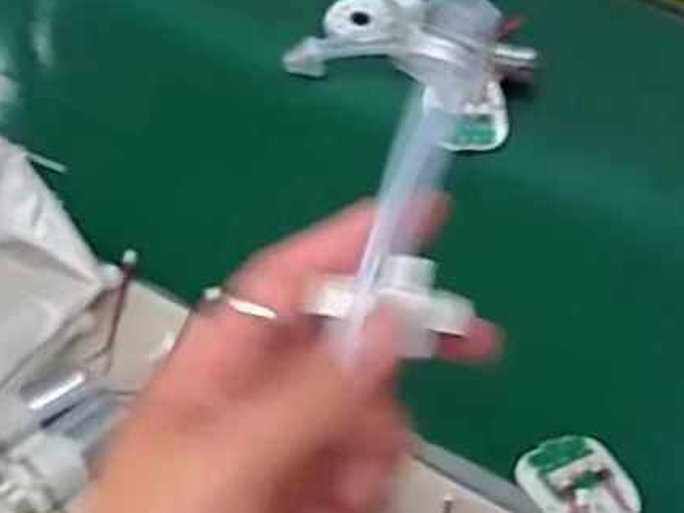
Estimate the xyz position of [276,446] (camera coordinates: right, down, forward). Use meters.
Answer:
(-0.016, 0.047, 0.242)

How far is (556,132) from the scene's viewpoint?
0.692m

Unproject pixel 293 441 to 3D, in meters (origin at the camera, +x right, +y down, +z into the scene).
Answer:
(-0.012, 0.046, 0.244)

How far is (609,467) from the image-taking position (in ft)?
1.579

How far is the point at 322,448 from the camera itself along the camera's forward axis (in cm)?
25.0

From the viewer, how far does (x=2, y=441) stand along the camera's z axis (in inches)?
18.26

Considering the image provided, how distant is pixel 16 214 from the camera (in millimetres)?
521

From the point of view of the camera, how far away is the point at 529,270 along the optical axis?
27.29 inches

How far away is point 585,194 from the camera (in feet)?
2.275

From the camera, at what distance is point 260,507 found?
0.244m

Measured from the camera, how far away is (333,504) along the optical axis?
264 mm

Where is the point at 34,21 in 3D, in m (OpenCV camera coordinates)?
(-0.457, -0.346, 1.559)
